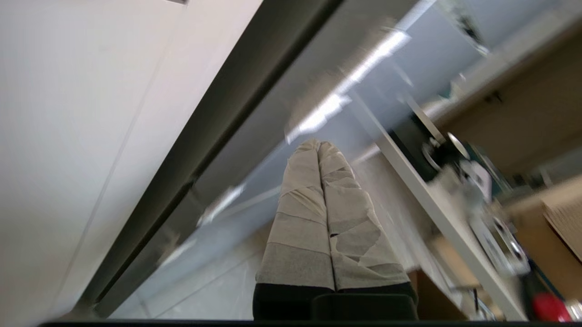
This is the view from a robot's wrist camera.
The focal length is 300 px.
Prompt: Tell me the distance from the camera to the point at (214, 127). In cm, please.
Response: 35.0 centimeters

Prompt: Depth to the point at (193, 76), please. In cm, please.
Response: 29.7 centimeters

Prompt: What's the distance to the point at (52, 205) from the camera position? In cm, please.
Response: 32.1 centimeters

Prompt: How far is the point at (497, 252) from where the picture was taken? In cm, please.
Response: 75.7 centimeters

